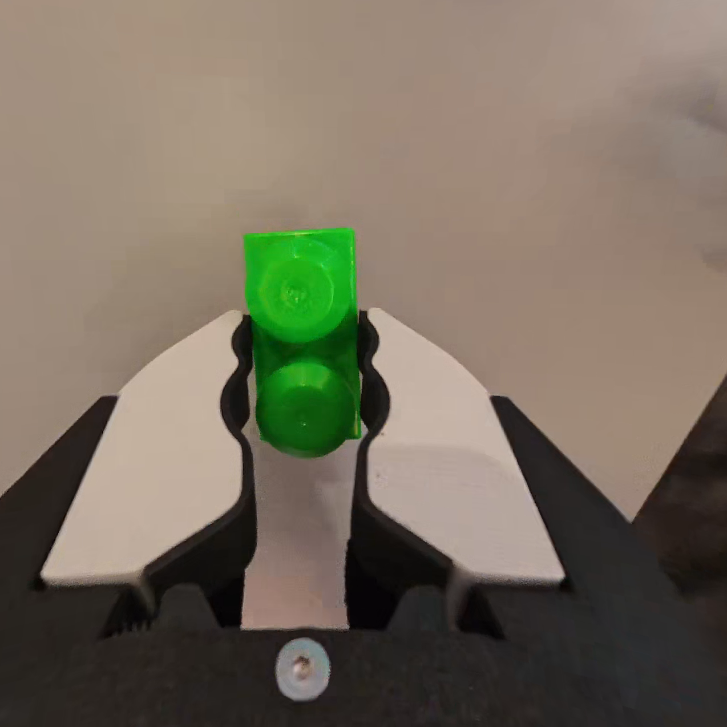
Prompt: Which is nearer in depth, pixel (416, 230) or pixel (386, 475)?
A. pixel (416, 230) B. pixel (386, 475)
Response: B

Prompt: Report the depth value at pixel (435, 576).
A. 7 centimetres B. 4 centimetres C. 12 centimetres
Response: A

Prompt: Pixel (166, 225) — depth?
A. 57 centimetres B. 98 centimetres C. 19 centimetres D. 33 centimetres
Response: C

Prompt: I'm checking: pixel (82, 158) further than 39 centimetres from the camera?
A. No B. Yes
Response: A

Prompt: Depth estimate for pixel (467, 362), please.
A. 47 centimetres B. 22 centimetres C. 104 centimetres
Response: B

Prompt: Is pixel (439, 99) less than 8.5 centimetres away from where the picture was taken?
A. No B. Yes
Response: A

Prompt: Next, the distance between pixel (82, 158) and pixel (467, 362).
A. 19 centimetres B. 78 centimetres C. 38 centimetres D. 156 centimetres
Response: A

